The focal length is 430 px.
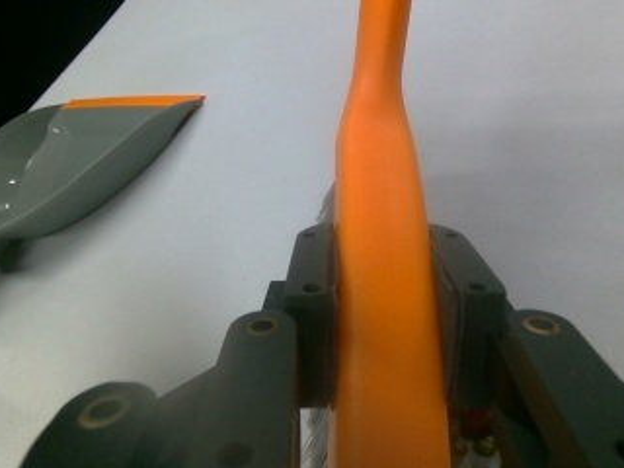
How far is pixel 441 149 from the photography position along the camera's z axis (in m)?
0.179

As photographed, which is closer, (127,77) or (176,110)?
(176,110)

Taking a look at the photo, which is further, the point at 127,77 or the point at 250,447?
the point at 127,77

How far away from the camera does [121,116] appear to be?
1.076 feet

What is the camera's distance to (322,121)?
225mm

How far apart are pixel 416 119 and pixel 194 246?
0.412ft

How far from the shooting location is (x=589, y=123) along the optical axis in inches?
6.03

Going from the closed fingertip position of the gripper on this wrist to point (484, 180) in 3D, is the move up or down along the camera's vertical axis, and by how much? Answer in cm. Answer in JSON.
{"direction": "up", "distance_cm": 2.7}

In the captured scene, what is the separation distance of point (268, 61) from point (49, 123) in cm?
21.5

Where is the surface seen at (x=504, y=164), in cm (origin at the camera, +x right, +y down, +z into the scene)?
(7.5, -2.7, 16.1)

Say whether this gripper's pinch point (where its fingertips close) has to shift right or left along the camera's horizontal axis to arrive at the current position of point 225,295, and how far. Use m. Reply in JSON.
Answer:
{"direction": "left", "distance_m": 0.055}

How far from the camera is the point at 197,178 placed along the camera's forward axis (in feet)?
0.818

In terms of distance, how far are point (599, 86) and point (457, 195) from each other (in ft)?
0.236

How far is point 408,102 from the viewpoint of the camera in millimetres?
205

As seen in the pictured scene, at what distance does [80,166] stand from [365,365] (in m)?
0.311

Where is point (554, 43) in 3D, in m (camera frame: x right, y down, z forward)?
(0.109, -0.085, 0.182)

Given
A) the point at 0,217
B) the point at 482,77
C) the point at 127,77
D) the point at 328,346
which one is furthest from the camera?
the point at 127,77

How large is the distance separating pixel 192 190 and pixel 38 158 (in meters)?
0.196

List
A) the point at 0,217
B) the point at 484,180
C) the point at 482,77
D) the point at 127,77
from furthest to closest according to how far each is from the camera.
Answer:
the point at 127,77
the point at 0,217
the point at 482,77
the point at 484,180

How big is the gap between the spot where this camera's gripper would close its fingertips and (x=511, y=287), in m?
0.056

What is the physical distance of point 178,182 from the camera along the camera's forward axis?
0.842 feet

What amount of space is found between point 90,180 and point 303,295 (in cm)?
22.7

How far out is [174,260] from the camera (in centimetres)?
22.0

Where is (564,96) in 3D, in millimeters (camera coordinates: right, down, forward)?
(103, -56, 165)

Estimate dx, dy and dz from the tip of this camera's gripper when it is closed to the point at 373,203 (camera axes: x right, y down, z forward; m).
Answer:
(-0.004, -0.012, -0.025)

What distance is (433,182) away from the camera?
172 millimetres

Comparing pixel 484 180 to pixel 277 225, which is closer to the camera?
pixel 484 180
